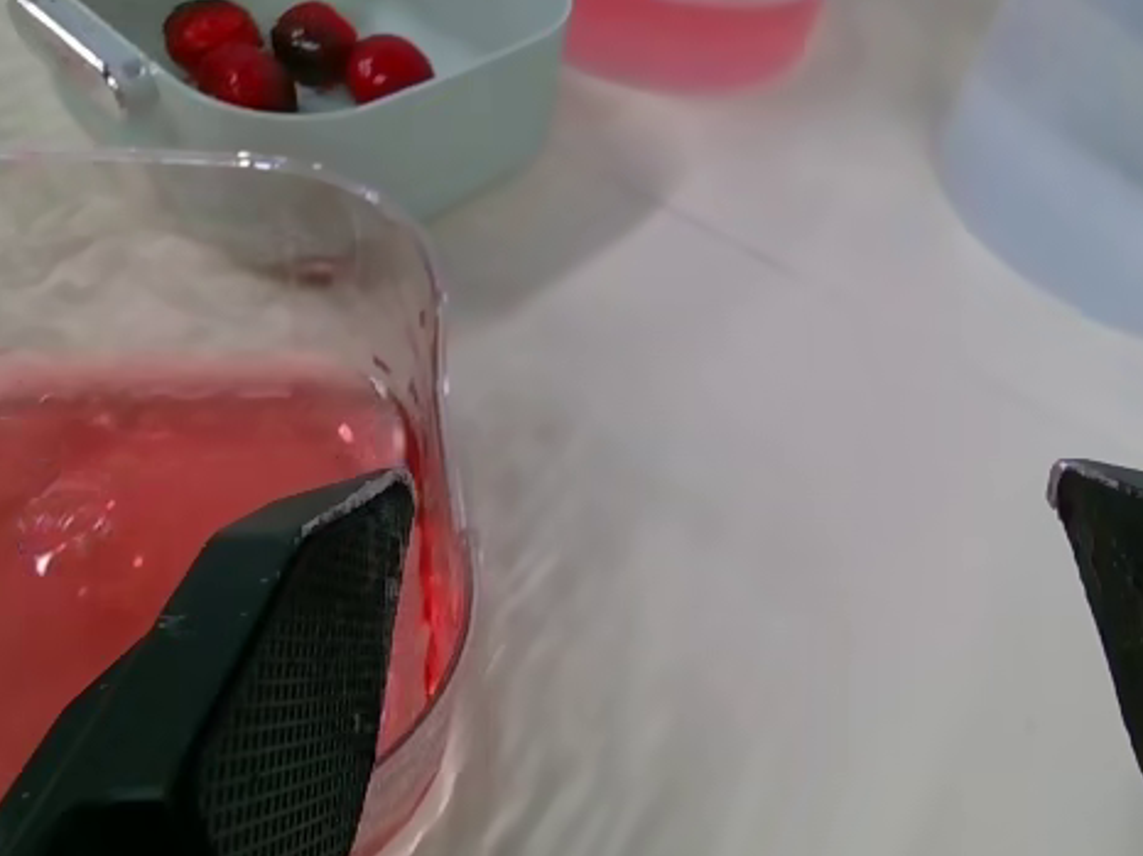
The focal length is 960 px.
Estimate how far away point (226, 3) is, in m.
0.352
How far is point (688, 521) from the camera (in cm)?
26.7
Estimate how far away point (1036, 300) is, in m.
0.368
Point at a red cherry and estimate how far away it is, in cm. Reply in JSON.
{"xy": [386, 62], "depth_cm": 34.8}
